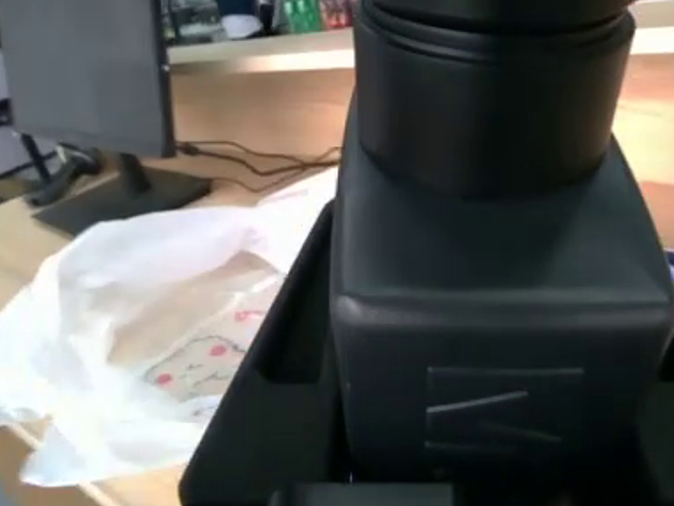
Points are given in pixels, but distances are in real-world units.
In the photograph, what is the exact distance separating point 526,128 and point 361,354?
1.22 inches

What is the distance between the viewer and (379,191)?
7.1cm

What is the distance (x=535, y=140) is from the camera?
62 millimetres

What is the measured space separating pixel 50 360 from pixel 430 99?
1.396 ft

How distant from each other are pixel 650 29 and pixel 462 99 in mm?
425

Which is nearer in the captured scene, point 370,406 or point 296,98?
point 370,406

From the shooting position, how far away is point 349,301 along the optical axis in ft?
0.20

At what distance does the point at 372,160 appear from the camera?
7.6cm

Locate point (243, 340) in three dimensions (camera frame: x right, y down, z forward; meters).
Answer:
(-0.080, 0.077, 0.523)

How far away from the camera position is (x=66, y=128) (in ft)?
2.69

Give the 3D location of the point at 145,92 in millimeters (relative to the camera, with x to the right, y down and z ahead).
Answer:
(-207, -177, 655)

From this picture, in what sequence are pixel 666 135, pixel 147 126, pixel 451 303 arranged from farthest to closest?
pixel 147 126
pixel 666 135
pixel 451 303

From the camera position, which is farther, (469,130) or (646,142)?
(646,142)

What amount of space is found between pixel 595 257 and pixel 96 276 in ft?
1.59

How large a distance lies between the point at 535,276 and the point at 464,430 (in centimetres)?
2.2

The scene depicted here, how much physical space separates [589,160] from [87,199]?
0.96 metres

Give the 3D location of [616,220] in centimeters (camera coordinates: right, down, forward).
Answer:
(3.3, -0.4, 6.4)

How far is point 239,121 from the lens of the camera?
976mm

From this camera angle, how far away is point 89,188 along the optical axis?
97.4cm

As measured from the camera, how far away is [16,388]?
1.313 feet

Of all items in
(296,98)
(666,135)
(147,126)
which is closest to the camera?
(666,135)

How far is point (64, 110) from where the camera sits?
0.81m

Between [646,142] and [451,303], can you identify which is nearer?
[451,303]
